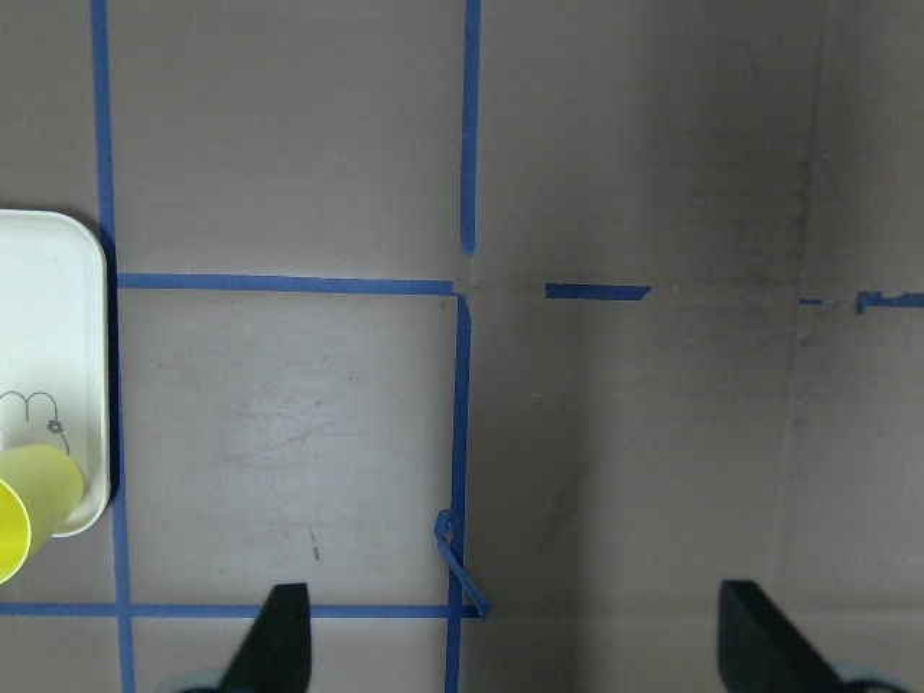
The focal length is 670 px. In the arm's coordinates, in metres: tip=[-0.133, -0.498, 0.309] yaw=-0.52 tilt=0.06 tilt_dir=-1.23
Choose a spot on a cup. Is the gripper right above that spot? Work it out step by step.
Cup: at (39, 480)
Spot straight below the gripper: (464, 368)
Offset right in the image ≈ -0.267 m
Offset up in the image ≈ -0.057 m
Image right, in the arm's axes = (cos(yaw), sin(yaw)) = (cos(-0.52), sin(-0.52)) = (0.868, -0.497)
Image up, in the arm's axes = (-sin(yaw), cos(yaw)) = (0.497, 0.868)
Move = offset right · image right + offset up · image up = -0.267 · (0.868, -0.497) + (-0.057) · (0.497, 0.868) = (-0.260, 0.083) m
Target = tip + move = (-0.133, -0.498) + (-0.260, 0.083) = (-0.393, -0.415) m
Length of the move = √((-0.260)² + 0.083²) = 0.273 m
Lined up (within 0.02 m)? 0.273 ≥ 0.02, so no
